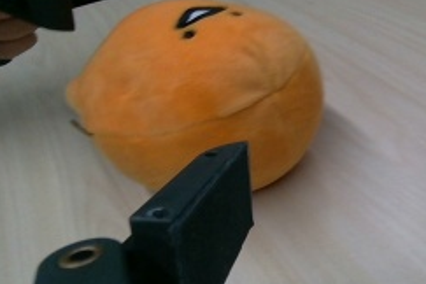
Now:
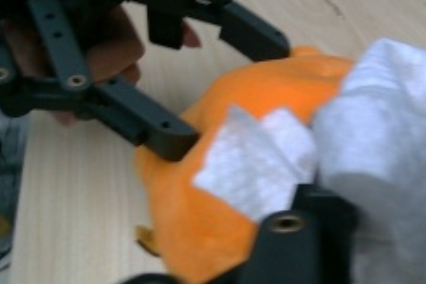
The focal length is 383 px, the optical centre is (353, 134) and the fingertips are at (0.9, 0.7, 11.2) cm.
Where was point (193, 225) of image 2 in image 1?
[113, 91]
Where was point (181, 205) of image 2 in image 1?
[101, 85]
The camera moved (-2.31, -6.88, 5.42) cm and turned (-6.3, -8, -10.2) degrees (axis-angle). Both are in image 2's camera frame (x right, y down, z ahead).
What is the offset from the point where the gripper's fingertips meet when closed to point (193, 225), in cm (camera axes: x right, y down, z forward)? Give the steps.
Same point in image 1: (113, 91)
Lens distortion: small
Without the rotation = (113, 91) rotated by (6.3, 8, 10.2) degrees = (191, 17)
Shift in y = 17 − 225 = -208 px
Pixels from centre = 17 − 134 = -117 px
Depth = (focal length × move down − pixels from centre × move ahead) / shift = (383 × (-6.88) − (-117) × 5.42) / (-208) = (-2635.04 − (-634.14)) / (-208) = -2000.9 / (-208) = 9.6 cm
Right of the camera = (x − centre x) × depth / focal length = (193 − 353) × 9.6 / 383 = -4.0 cm
Down from the camera = (y − centre y) × depth / focal length = (225 − 134) × 9.6 / 383 = 2.3 cm
From the fingertips = (right, down, depth) − fingertips = (-4.0, 2.3, 9.6) − (0.9, 0.7, 11.2) = (-4.9, 1.6, -1.6) cm
If I closed now, would that point be between the fingertips? maybe
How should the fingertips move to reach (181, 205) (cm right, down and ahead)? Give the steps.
Same point in image 1: (101, 85)
Lens distortion: small
Without the rotation = (101, 85) rotated by (6.3, 8, 10.2) degrees = (181, 9)
Shift in y = 9 − 205 = -196 px
Pixels from centre = 9 − 134 = -125 px
Depth = (focal length × move down − pixels from centre × move ahead) / shift = (383 × (-6.88) − (-125) × 5.42) / (-196) = (-2635.04 − (-677.5)) / (-196) = -1957.54 / (-196) = 10.0 cm
Right of the camera = (x − centre x) × depth / focal length = (181 − 353) × 10.0 / 383 = -4.5 cm
Down from the camera = (y − centre y) × depth / focal length = (205 − 134) × 10.0 / 383 = 1.9 cm
From the fingertips = (right, down, depth) − fingertips = (-4.5, 1.9, 10.0) − (0.9, 0.7, 11.2) = (-5.4, 1.2, -1.2) cm
If I closed now, would that point be between the fingertips? no
